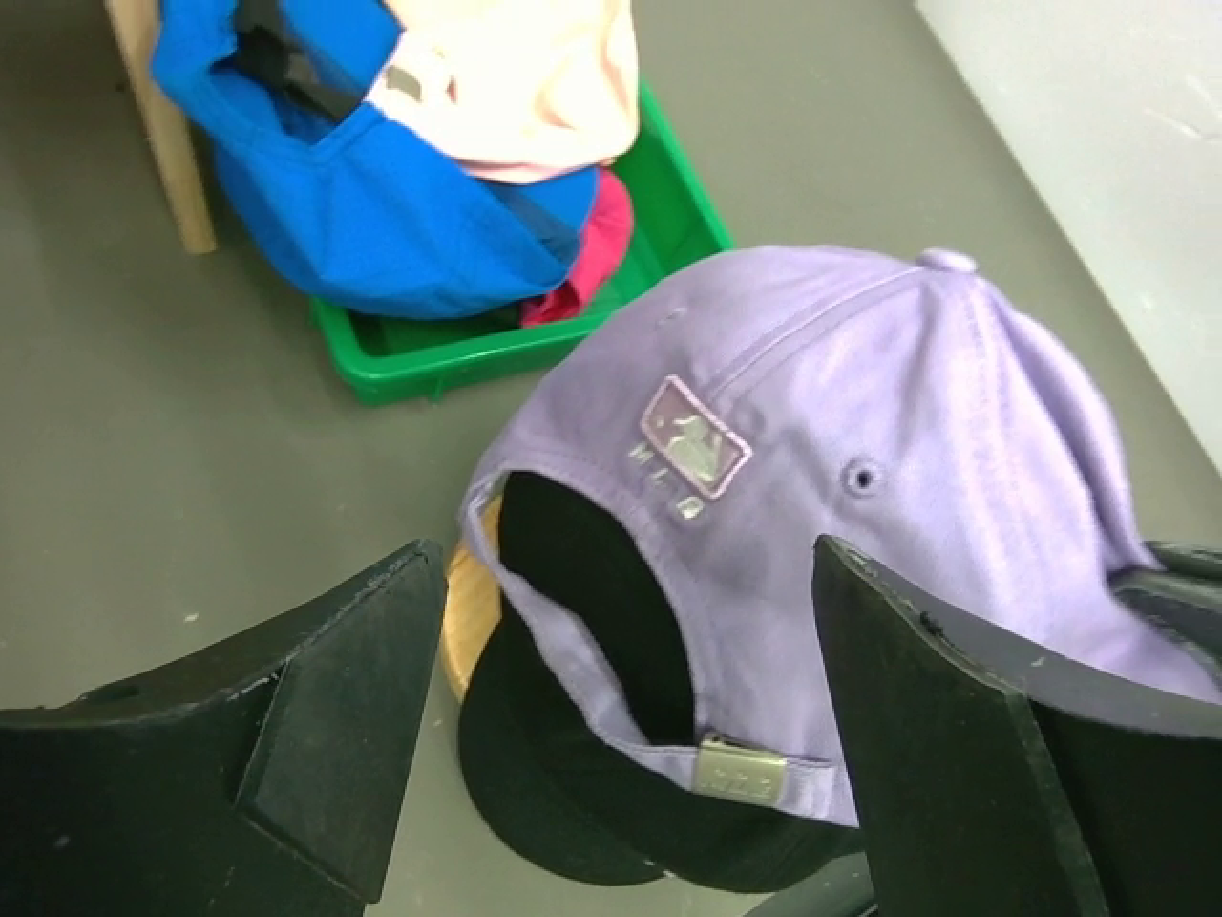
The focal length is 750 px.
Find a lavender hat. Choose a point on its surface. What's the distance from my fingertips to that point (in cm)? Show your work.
Where the fingertips would meet: at (625, 556), depth ≈ 14.9 cm
Lavender hat: at (787, 396), depth ≈ 17.4 cm
Forward = object depth - fingertip depth = 17.4 - 14.9 = 2.5 cm
Right of the fingertips ≈ 3.8 cm
Down from the fingertips ≈ -3.4 cm
Straight-line distance = √(forward² + right² + down²) = √(2.5² + 3.8² + (-3.4)²) = 5.7 cm
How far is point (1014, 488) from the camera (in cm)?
16.8
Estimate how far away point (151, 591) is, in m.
0.329
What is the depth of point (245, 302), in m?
0.397
